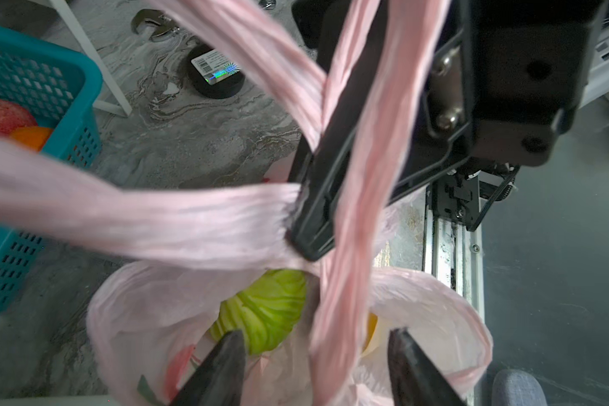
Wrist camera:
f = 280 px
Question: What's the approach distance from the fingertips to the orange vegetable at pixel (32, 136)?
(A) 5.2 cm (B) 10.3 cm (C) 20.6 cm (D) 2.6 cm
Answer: C

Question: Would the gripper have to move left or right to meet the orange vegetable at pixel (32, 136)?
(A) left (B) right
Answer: A

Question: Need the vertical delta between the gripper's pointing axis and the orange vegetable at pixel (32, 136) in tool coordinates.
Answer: 0.5 cm up

